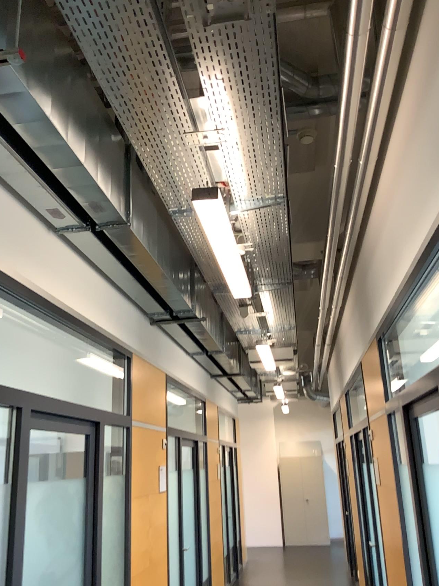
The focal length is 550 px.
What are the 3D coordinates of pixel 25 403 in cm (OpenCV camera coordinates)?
(-88, 50, 249)

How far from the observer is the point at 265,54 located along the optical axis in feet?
6.78

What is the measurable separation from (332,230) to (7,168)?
2.73m

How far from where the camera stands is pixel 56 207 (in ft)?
8.96

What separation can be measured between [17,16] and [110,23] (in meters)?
0.30

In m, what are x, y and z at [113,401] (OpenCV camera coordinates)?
(-0.79, 0.80, 4.08)

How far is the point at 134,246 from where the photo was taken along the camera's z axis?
128 inches

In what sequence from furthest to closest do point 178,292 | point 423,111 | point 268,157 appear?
point 178,292, point 268,157, point 423,111

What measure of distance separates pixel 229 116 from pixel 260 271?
6.34 feet

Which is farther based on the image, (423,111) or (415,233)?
(415,233)

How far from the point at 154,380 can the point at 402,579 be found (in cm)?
237

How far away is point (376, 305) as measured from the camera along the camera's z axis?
3589 millimetres

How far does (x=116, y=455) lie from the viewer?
348 cm

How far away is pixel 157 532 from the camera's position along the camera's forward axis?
430cm

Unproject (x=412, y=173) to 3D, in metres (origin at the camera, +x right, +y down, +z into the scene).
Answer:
(0.82, -0.51, 2.34)

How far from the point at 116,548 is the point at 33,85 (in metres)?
2.69

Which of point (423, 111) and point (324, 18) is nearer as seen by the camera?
point (423, 111)

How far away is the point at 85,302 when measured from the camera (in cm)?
326

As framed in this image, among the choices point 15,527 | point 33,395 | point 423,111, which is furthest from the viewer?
point 33,395

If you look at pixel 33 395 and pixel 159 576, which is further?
pixel 159 576

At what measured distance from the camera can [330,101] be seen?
3472mm

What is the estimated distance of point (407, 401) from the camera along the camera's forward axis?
2772 millimetres

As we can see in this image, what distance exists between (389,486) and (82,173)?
3074 mm
